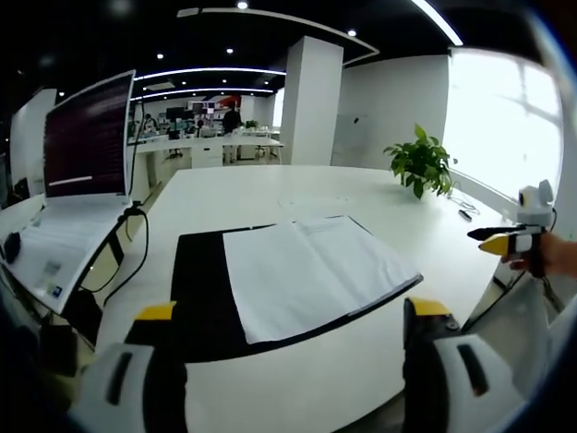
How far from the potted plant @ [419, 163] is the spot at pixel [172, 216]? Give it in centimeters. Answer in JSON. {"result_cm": 105.6}
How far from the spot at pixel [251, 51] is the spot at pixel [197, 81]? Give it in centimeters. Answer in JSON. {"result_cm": 266.7}
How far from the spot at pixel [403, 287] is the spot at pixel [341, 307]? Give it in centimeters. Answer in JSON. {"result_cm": 15.5}
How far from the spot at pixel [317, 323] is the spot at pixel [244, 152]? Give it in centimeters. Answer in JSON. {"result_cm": 494.4}
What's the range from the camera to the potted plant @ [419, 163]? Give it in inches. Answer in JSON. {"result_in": 30.3}
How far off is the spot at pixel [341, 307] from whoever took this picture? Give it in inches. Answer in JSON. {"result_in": 11.0}
